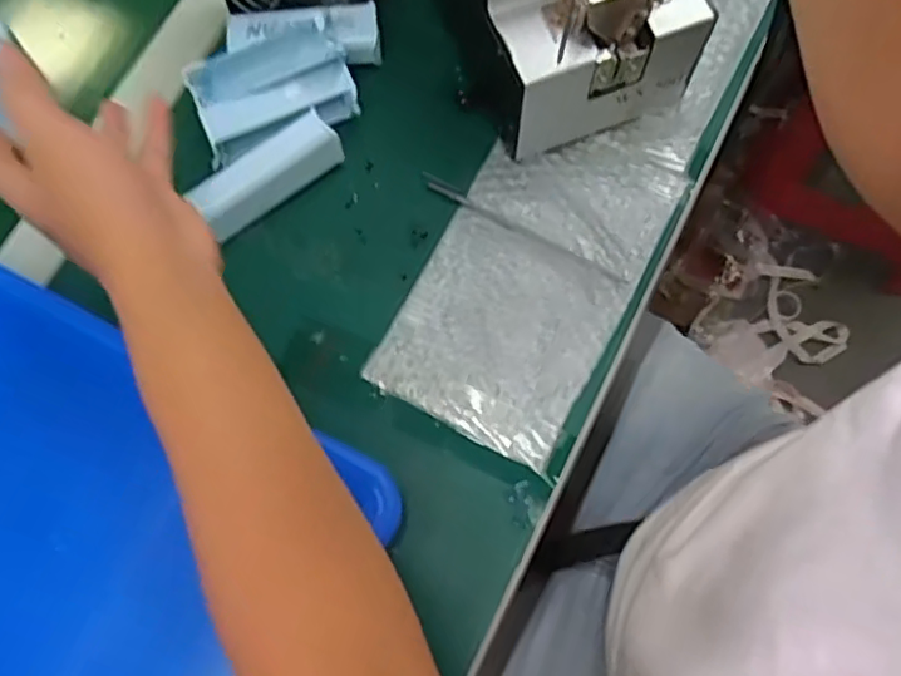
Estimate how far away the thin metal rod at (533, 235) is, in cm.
47.6
